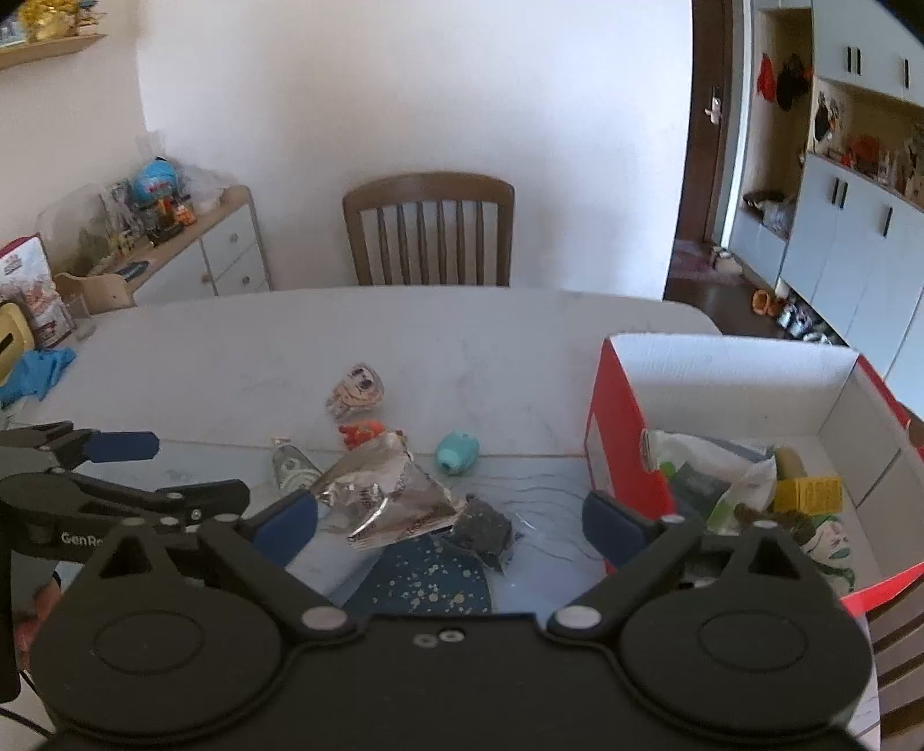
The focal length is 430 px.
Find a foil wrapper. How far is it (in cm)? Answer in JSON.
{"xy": [387, 491], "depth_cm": 26.9}
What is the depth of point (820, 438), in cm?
32.1
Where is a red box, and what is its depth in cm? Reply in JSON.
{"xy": [613, 416], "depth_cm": 26.7}
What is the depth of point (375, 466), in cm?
29.1
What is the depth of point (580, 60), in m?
0.82
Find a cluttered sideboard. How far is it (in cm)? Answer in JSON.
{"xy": [191, 255], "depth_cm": 83.2}
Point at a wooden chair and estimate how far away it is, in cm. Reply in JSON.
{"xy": [428, 231], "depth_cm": 111.5}
